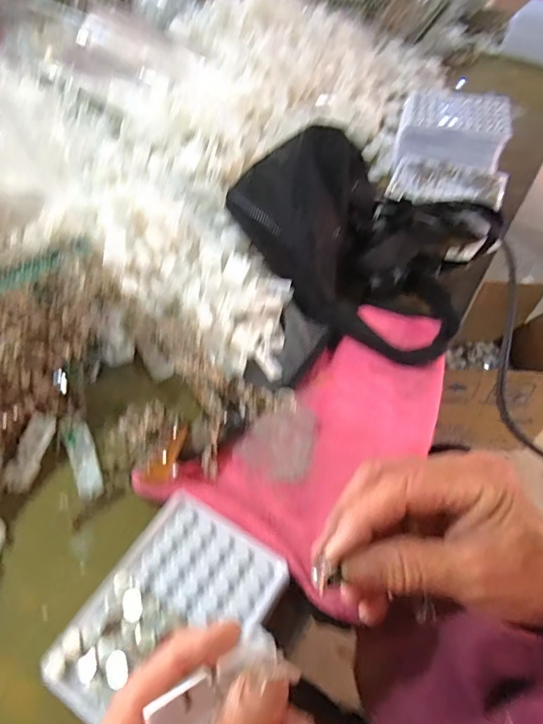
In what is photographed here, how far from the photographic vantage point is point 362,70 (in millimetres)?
736

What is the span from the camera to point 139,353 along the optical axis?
1.500ft

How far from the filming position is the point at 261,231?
0.50m

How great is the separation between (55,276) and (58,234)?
0.192 feet

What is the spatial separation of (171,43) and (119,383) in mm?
576

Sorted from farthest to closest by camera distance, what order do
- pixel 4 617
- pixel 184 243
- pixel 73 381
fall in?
pixel 184 243
pixel 73 381
pixel 4 617

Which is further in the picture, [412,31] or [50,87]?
[412,31]

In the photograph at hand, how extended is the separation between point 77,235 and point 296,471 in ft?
0.95

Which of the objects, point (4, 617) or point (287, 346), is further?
point (287, 346)

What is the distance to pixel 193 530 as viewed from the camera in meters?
0.33

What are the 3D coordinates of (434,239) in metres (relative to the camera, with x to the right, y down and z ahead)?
(0.196, -0.148, 0.566)

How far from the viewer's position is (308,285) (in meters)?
0.46

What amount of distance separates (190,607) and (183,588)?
0.50 inches

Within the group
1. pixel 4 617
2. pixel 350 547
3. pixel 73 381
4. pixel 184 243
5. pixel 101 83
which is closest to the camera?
pixel 350 547

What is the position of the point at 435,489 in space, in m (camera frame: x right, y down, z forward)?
(0.080, 0.062, 0.229)

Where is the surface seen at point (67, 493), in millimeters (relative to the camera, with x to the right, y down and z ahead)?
(-157, 101, 362)

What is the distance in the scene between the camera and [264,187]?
492mm

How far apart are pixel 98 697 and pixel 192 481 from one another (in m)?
0.14

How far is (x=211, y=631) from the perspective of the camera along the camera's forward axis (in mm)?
196

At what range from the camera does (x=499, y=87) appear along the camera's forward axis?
0.84 metres

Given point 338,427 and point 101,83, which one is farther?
point 101,83

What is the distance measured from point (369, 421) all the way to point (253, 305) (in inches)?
5.89

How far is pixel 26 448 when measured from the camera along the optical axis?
1.235ft
